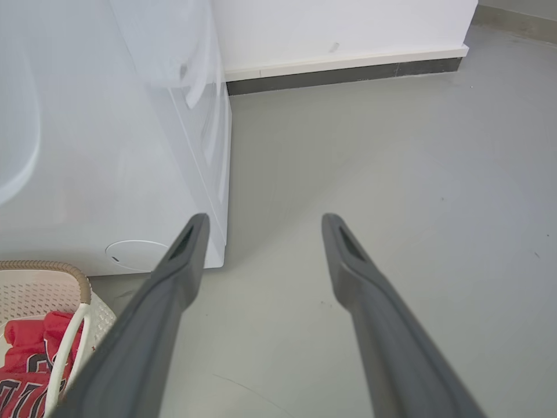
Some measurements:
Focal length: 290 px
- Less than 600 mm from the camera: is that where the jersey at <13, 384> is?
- yep
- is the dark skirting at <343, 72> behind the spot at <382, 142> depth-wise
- yep
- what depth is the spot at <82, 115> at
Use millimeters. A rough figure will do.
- 229 mm
